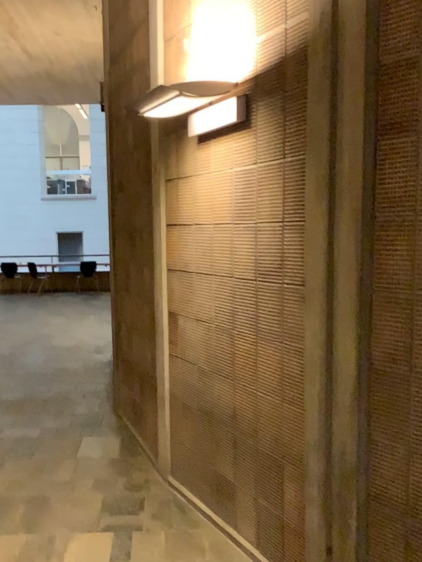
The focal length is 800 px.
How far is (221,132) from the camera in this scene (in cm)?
385

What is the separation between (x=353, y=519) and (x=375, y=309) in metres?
0.78

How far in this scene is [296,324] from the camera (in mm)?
3234

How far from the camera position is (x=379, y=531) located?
2796mm

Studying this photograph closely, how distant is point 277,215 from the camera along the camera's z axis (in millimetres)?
3333

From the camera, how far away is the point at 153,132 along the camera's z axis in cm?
490

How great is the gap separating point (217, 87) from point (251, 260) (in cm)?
76

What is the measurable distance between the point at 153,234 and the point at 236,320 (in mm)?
1315

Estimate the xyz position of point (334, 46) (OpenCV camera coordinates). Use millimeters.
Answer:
(422, -807, 2868)

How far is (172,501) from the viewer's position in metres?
4.50

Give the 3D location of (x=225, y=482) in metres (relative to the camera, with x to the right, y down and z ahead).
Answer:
(0.07, 1.02, 4.00)

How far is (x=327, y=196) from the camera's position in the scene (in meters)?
2.95

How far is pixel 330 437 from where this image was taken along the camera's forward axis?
2.98m

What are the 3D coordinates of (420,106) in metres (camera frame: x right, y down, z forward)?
(0.65, -0.54, 2.58)

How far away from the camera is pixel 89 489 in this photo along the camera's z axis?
4.62 meters
